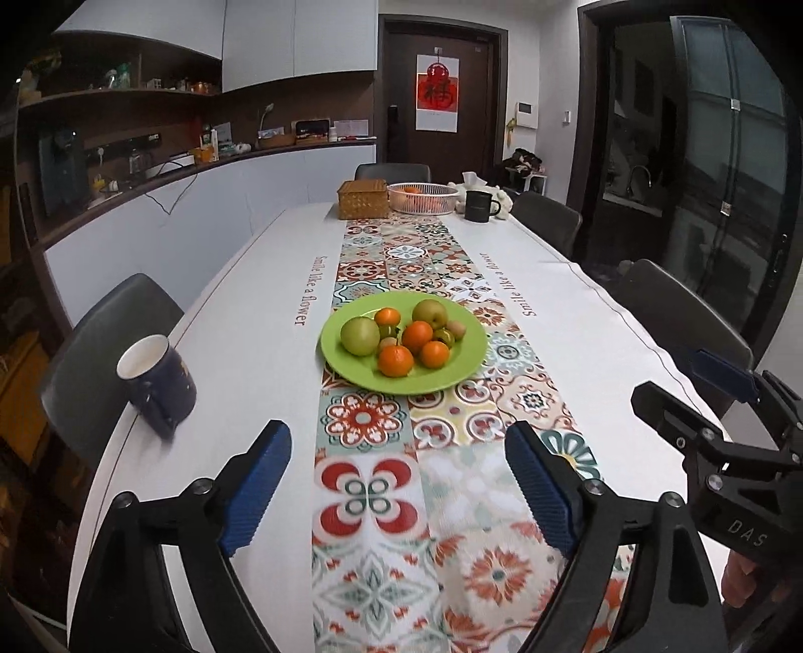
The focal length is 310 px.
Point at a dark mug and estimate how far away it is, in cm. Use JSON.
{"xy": [151, 372], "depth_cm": 24.8}
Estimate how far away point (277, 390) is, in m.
0.35
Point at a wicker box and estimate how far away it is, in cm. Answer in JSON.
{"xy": [361, 198], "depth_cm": 87.8}
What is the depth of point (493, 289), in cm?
55.6
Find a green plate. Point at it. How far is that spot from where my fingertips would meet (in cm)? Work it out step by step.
Where the fingertips would meet: at (397, 422), depth ~ 13.1 cm
Green plate: at (361, 370), depth ~ 35.7 cm
Forward = object depth - fingertip depth = 35.7 - 13.1 = 22.6 cm
Right of the fingertips ~ -4.3 cm
Down from the fingertips ~ -0.1 cm
Total distance = sqrt(forward**2 + right**2 + down**2) = sqrt(22.6**2 + (-4.3)**2 + (-0.1)**2) = 23.0 cm
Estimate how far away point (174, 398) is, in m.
0.28
